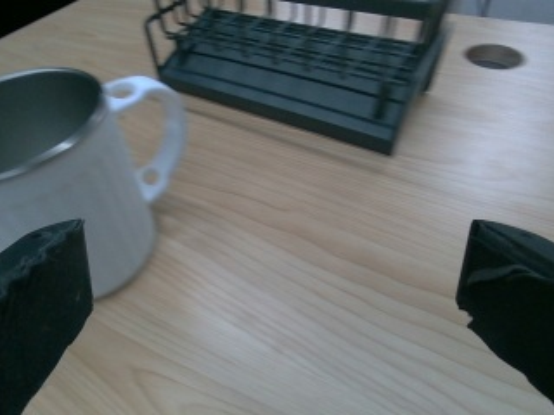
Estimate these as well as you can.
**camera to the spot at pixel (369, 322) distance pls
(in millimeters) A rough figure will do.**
The depth of the spot at pixel (369, 322) is 197 mm.

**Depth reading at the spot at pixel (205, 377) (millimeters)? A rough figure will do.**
The camera sees the spot at pixel (205, 377) at a depth of 179 mm.

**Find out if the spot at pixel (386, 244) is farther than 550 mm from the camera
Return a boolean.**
false

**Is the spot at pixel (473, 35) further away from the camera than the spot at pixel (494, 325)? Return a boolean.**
true

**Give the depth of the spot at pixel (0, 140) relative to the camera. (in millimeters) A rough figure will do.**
The range from the camera to the spot at pixel (0, 140) is 179 mm.

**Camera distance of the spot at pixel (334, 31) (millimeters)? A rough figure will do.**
In camera coordinates, the spot at pixel (334, 31) has a depth of 355 mm.

